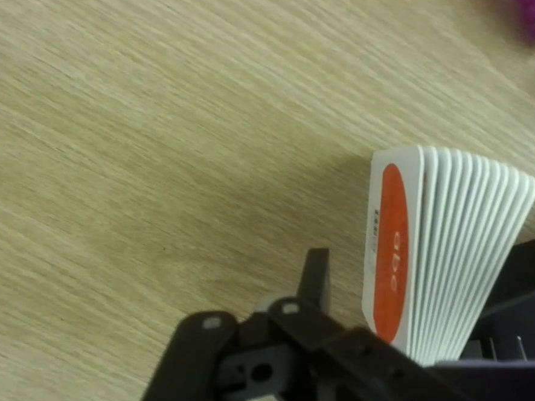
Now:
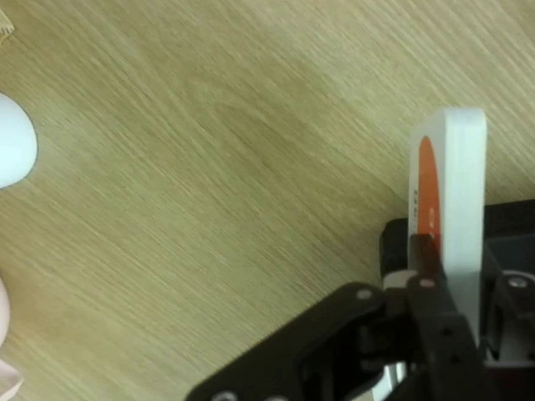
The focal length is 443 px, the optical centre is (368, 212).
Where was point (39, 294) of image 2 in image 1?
out of view
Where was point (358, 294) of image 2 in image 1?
on the gripper
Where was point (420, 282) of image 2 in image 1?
on the gripper
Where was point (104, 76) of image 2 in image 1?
[45, 288]
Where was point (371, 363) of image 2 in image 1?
on the gripper
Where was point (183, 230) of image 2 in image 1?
out of view
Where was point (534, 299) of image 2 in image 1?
on the gripper
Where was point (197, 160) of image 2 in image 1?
hidden
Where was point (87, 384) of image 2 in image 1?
out of view
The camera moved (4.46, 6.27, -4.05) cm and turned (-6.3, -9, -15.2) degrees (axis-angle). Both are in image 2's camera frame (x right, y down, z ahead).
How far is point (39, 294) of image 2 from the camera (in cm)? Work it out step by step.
In image 1: out of view, so can't triangulate
Estimated depth ≈ 33.1 cm
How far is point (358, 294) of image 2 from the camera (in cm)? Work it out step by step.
In image 1: it moves with the camera, so can't triangulate
Estimated depth ≈ 11.9 cm
